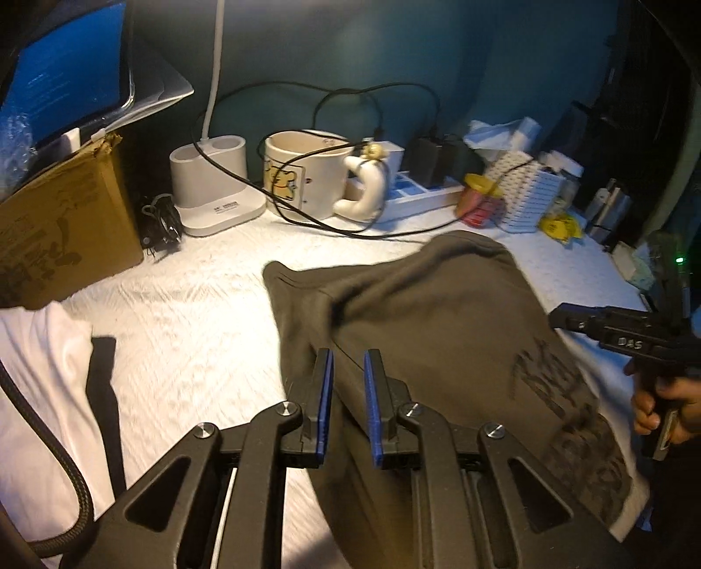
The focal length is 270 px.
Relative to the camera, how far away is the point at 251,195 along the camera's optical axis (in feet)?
0.928

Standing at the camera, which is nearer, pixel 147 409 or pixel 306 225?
pixel 147 409

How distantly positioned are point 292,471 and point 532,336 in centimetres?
21.8

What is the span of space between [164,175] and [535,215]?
1.697ft

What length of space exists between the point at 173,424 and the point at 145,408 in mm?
25

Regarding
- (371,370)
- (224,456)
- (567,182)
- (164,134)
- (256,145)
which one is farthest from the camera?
(567,182)

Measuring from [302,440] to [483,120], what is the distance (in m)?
0.422

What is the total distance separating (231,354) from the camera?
0.563 ft

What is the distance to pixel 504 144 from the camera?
29.7 centimetres

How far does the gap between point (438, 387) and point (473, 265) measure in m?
0.133

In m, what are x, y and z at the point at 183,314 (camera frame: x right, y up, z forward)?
(-0.130, -0.019, 0.182)

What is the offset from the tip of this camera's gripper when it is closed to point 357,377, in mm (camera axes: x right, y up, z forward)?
(5, -16, 21)

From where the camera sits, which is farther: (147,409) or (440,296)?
(440,296)

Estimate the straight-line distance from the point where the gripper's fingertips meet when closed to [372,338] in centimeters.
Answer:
5.1

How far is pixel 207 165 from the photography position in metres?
0.229

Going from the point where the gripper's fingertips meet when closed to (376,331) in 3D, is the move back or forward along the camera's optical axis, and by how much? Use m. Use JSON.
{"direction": "forward", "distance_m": 0.053}

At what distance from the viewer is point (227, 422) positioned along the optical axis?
5.53 inches

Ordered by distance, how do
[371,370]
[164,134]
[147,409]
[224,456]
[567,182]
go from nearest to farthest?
[224,456], [371,370], [147,409], [164,134], [567,182]

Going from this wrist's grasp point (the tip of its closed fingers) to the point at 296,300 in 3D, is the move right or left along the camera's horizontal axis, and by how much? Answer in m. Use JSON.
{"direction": "left", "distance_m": 0.039}

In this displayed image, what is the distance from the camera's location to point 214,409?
0.144 metres

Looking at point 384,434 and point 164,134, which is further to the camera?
point 164,134

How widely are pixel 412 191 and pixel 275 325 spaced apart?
24.2 centimetres

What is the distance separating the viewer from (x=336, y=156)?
0.795 feet

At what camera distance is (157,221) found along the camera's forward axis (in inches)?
8.36

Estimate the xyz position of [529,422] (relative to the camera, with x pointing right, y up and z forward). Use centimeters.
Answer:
(12.6, -9.3, 14.1)

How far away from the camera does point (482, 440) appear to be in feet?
0.202

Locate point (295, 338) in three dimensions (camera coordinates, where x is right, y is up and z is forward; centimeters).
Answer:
(-3.6, -3.3, 17.6)
